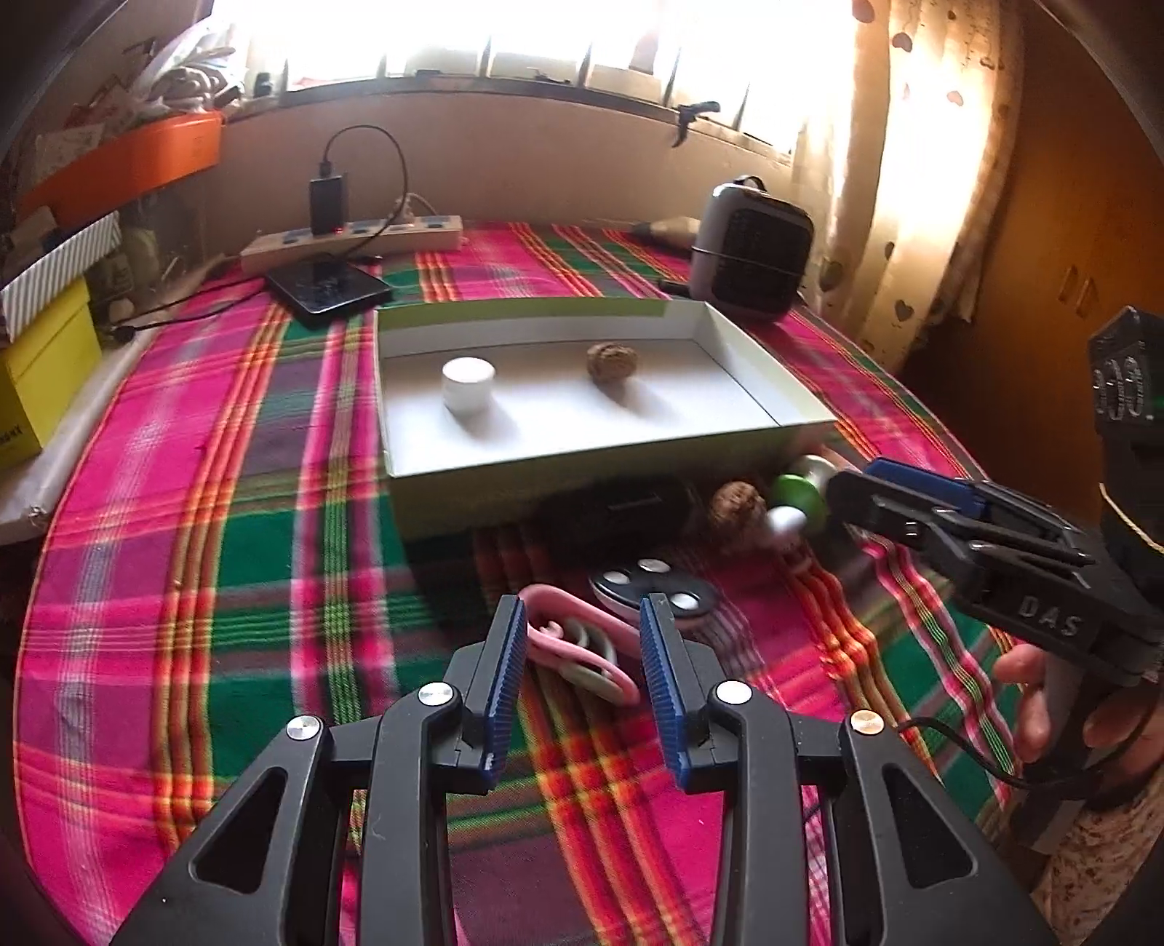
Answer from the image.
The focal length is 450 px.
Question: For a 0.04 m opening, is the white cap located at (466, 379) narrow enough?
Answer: yes

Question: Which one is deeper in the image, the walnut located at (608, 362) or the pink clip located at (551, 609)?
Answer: the walnut

